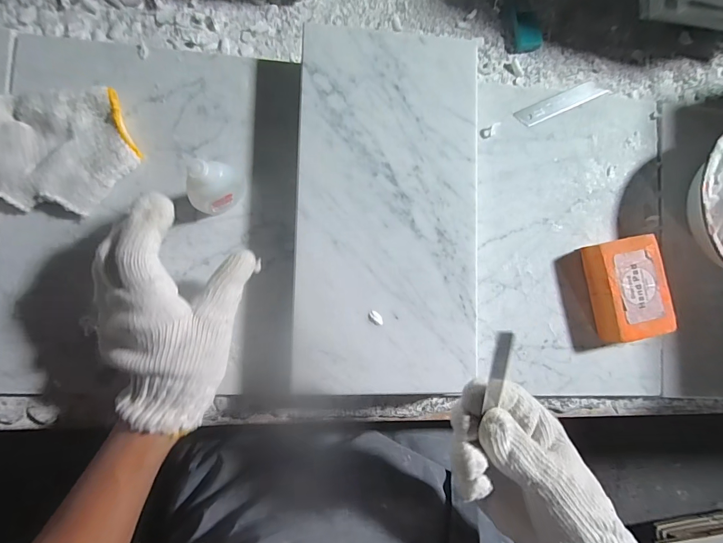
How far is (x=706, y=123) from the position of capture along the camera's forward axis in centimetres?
39.7

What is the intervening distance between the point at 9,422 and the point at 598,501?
0.45 m

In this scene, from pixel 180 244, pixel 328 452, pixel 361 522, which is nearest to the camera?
pixel 361 522

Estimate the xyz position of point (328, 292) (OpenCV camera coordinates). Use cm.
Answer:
(-2.6, 1.7, 28.9)

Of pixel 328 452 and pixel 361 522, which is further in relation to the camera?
pixel 328 452

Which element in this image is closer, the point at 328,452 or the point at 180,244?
the point at 180,244

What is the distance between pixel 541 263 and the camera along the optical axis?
1.157ft

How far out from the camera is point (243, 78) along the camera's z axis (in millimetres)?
334

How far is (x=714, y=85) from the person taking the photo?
407mm

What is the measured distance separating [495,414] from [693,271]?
301 mm

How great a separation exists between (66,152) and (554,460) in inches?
16.91

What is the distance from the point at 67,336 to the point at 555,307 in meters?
0.44

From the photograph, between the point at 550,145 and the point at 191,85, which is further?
the point at 550,145

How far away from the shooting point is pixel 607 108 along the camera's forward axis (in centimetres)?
37.6

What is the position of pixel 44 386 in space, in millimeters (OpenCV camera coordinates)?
(-262, 95, 299)

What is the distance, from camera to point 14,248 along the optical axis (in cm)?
30.5

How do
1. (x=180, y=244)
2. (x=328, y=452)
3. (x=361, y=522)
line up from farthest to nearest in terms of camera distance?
(x=328, y=452) → (x=180, y=244) → (x=361, y=522)

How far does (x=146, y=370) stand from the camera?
9.36 inches

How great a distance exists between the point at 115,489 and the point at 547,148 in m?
0.46

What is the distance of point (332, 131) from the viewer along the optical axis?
299 millimetres

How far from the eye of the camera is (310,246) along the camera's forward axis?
29.1 cm

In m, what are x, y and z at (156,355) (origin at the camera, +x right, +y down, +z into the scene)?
(-0.133, 0.055, 0.236)

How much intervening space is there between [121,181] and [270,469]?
0.29 meters
